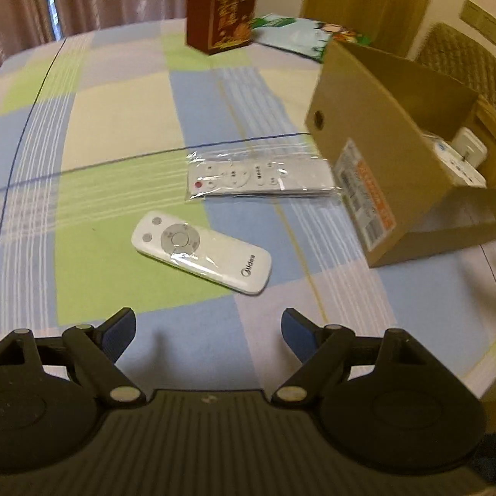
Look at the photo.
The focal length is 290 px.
Of the cardboard box @ column 216, row 24 and the round-pad remote @ column 180, row 238, the camera is farther from the cardboard box.
The real width of the white remote @ column 231, row 262 is roughly 39 millimetres.
For the round-pad remote @ column 180, row 238, the width is 32 millimetres.
